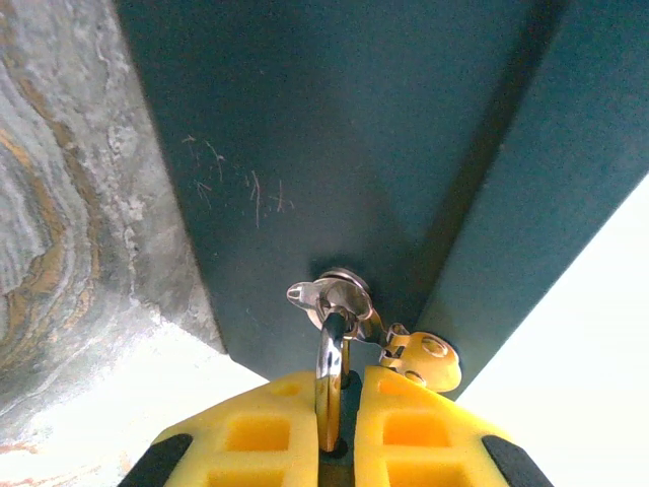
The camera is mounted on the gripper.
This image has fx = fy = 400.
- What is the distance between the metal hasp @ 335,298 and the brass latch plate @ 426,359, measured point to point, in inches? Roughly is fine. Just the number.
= 1
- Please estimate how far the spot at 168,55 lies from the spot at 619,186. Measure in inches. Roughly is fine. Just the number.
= 3
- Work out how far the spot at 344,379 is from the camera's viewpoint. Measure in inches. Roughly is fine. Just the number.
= 3
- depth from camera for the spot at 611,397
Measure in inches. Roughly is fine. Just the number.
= 21
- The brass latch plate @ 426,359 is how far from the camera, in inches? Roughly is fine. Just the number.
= 4
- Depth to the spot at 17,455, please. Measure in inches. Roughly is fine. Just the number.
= 3
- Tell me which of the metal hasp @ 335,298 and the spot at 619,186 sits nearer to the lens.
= spot at 619,186
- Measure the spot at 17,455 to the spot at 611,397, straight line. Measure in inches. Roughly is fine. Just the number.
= 26
